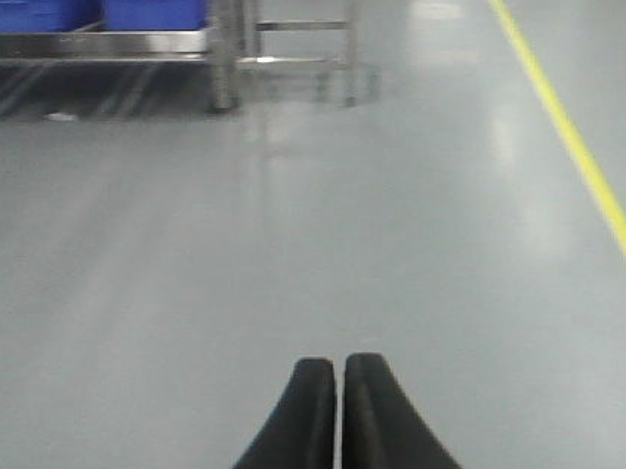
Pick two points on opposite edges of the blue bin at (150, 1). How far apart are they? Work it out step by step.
Actual size ~ 35.3 cm
Edges: (102, 1), (204, 1)
Apparent size = 204 - 102 = 102 px
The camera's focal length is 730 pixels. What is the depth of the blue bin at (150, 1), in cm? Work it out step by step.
Distance from the camera = focal length * actual size / apparent size = 730 * 35.3 / 102 = 252.6 cm
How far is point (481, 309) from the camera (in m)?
1.753
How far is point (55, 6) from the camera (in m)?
2.611
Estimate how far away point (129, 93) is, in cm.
309.9
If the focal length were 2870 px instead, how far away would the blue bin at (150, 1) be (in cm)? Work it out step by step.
Distance from the camera = focal length * actual size / apparent size = 2870 * 35.3 / 102 = 993.2 cm
